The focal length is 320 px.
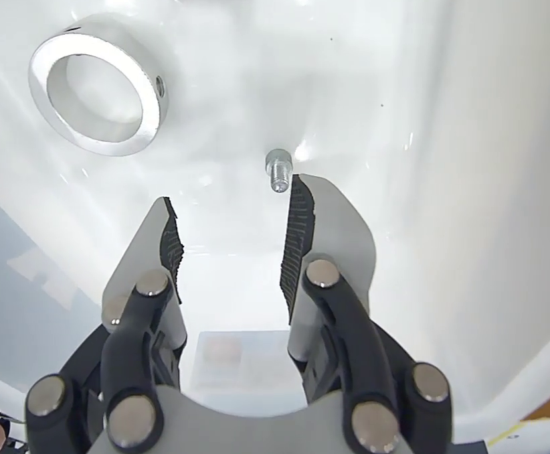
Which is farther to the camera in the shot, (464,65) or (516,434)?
(516,434)

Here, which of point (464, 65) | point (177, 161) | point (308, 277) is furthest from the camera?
point (177, 161)

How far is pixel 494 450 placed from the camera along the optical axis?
4.40m

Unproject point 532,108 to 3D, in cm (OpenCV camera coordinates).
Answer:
(10.6, -4.8, 12.9)

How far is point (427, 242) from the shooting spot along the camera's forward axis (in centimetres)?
19.0

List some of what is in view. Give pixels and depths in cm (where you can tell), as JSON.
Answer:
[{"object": "small silver socket-head bolt", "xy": [277, 172], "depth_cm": 13.7}, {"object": "shiny silver metal ring collar", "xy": [93, 32]}]

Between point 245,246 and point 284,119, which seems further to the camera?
point 245,246

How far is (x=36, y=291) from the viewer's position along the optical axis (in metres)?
0.19

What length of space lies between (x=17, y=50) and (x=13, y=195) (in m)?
0.09

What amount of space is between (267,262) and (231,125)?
9.9 centimetres

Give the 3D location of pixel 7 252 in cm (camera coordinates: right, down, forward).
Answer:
(-16.0, 1.6, 17.9)

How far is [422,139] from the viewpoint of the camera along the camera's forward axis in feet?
0.46

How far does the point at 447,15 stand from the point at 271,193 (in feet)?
0.34

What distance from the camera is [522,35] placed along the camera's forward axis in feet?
0.35

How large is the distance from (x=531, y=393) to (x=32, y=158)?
21.9 centimetres

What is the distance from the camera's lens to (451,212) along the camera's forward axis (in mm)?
173

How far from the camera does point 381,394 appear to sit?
66 millimetres

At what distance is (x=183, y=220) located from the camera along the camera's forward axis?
0.595 feet
